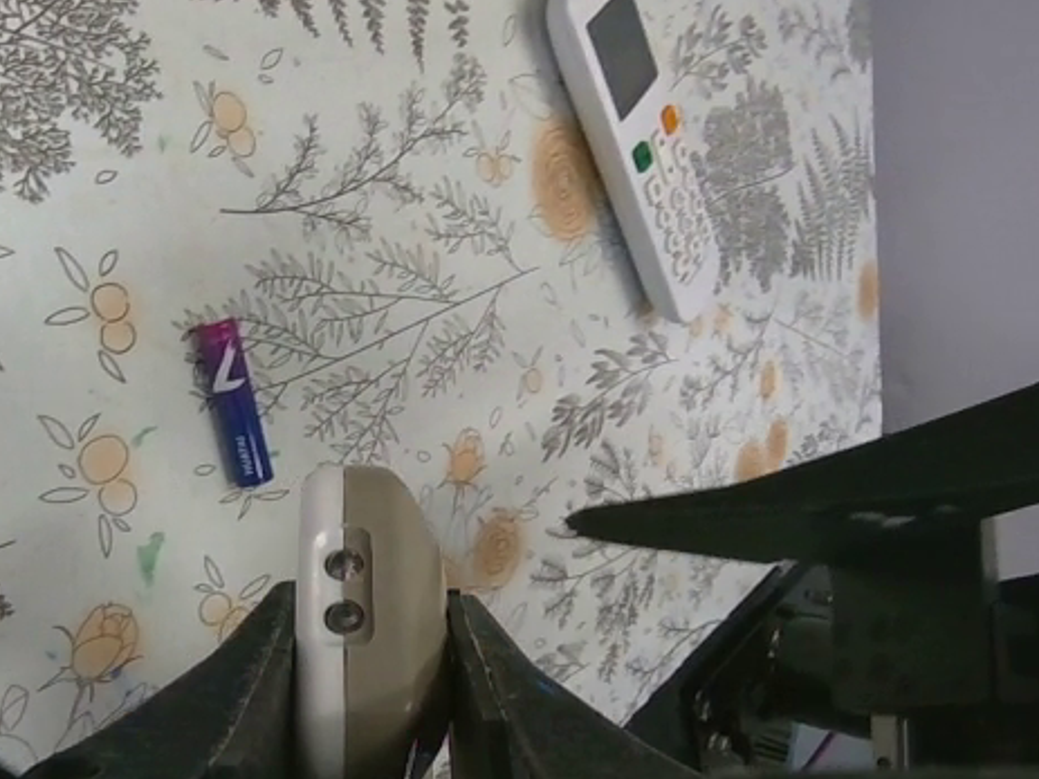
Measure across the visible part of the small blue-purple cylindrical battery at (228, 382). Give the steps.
Actual size ≈ 4.2 cm
Endpoints: (214, 325), (253, 486)
Size in pixels = sqrt((253 - 214)^2 + (486 - 325)^2) = 166 px
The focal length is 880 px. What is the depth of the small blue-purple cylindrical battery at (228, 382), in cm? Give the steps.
Distance from the camera = focal length * actual size / size in pixels = 880 * 4.2 / 166 = 22.3 cm
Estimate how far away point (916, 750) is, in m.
0.217
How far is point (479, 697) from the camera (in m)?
0.098
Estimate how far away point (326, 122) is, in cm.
24.6
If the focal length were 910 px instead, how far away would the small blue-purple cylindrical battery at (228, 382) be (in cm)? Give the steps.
Distance from the camera = focal length * actual size / size in pixels = 910 * 4.2 / 166 = 23.0 cm
